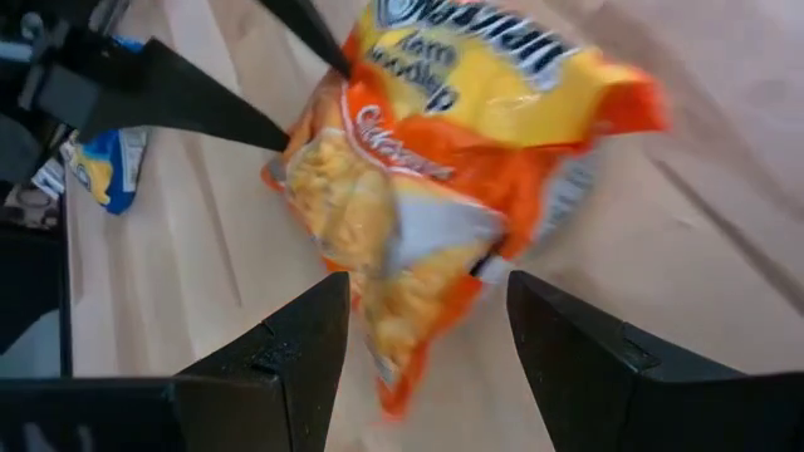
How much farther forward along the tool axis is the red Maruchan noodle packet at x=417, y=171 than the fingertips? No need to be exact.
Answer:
3 cm.
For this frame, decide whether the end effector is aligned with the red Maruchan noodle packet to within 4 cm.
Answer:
Yes.
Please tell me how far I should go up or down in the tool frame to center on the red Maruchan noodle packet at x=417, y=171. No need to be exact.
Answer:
3 cm up.
